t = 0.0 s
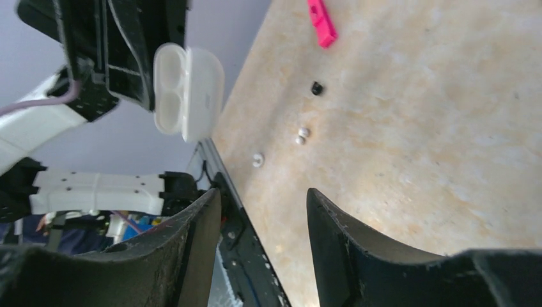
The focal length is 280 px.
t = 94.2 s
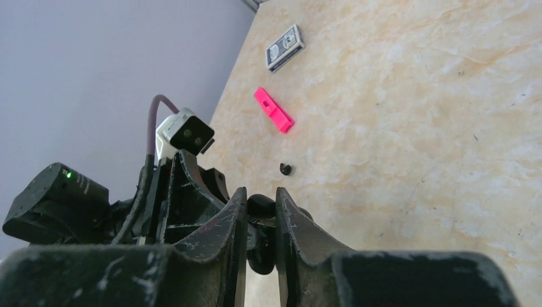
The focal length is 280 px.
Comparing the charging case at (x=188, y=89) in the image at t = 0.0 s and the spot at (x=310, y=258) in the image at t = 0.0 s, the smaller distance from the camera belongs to the charging case at (x=188, y=89) in the image at t = 0.0 s.
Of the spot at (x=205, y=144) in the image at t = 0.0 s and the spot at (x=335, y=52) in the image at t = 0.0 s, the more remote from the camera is the spot at (x=205, y=144) in the image at t = 0.0 s.
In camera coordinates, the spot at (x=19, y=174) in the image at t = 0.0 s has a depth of 42.1cm.
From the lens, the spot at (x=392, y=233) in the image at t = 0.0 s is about 30.2cm away.
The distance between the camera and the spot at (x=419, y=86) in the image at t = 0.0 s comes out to 31.3cm.
